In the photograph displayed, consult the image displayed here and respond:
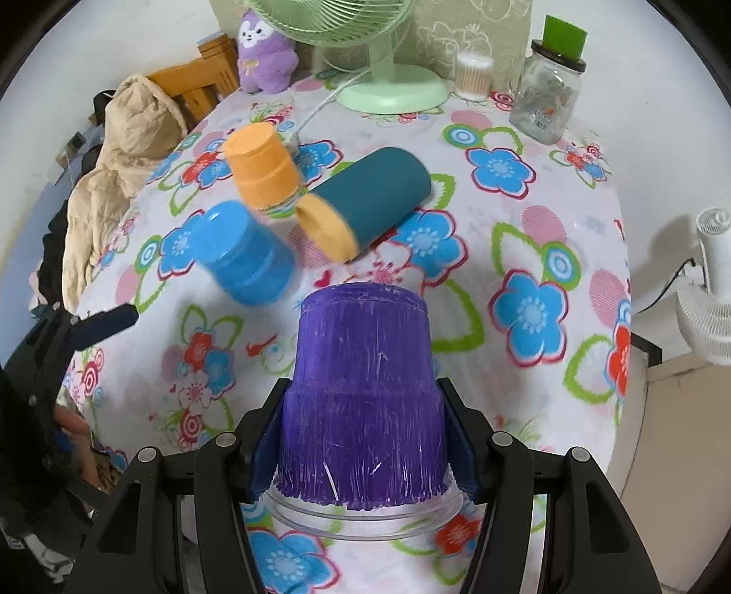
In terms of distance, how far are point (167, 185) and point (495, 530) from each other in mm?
509

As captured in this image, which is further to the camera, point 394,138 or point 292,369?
point 394,138

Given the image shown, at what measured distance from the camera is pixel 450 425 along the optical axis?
87 mm

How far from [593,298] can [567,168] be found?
186mm

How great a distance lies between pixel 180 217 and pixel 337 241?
25.1 cm

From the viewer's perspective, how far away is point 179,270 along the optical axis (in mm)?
266

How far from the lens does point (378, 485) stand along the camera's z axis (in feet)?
0.222

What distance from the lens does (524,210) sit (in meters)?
0.239

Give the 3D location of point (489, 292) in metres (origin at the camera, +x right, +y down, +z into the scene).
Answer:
(0.105, -0.017, 0.216)

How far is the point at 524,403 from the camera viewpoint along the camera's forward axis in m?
0.183

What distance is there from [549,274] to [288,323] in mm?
235

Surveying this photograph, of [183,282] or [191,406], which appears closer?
[191,406]

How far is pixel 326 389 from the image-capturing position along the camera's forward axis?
81mm

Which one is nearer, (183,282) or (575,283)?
(575,283)

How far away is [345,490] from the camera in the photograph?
0.220ft

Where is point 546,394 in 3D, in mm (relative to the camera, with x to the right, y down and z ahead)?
(146, 65, 183)

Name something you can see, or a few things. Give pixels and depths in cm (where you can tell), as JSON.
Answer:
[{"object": "purple cup", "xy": [362, 392], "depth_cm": 7.9}, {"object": "beige coat", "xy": [119, 168]}]

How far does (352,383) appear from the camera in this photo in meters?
0.081
